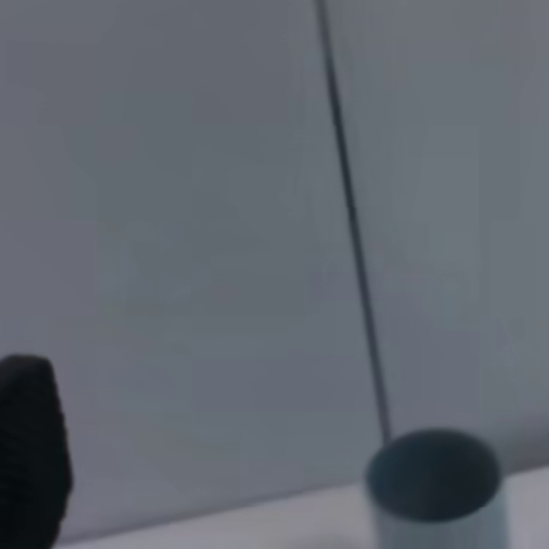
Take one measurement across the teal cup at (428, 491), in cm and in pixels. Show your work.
Real size: about 6.4 cm
Edges: (367, 491), (503, 491)
Size in the image = 503 - 367 = 136 px
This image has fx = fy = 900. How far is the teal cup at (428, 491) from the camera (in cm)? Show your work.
Distance = focal length * real size / size in the image = 900 * 6.4 / 136 = 42.4 cm
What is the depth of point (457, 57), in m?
0.512
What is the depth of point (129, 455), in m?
0.576
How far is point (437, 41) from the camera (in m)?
0.507
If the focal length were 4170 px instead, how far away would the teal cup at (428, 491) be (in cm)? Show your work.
Distance = focal length * real size / size in the image = 4170 * 6.4 / 136 = 196.2 cm
